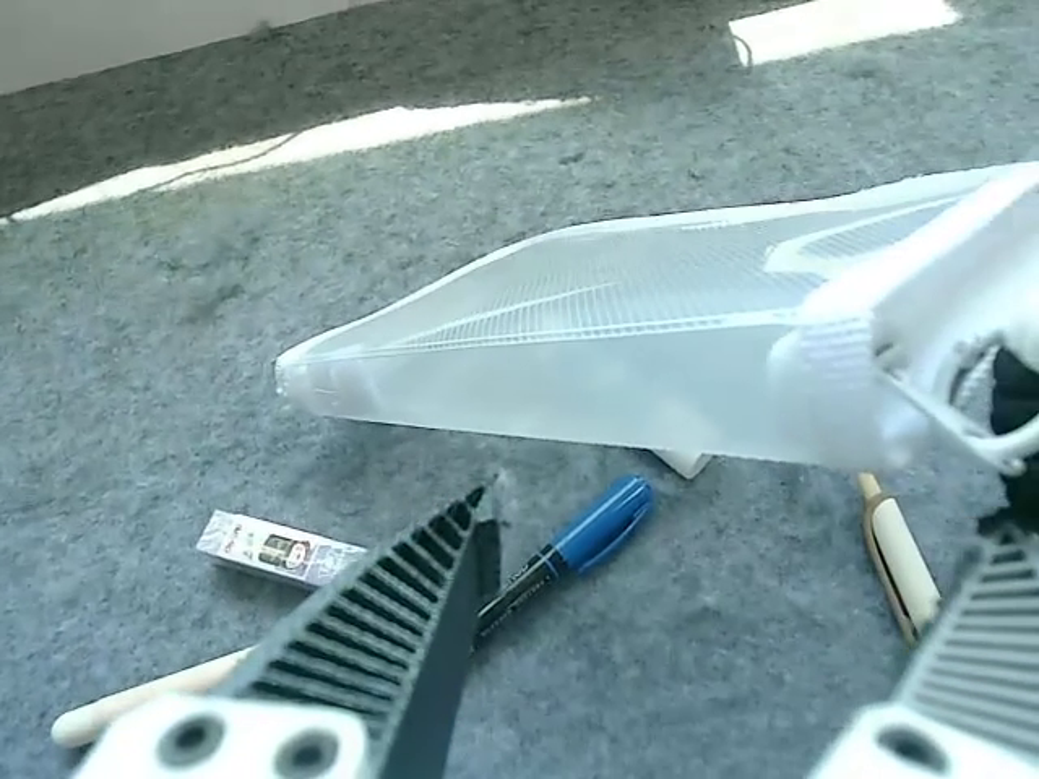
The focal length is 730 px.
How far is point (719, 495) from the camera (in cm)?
26.8
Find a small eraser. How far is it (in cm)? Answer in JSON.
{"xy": [254, 544], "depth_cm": 26.2}
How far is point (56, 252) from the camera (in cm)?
37.5
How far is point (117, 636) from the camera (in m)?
0.265
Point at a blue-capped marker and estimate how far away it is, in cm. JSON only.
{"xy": [601, 531], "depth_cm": 25.6}
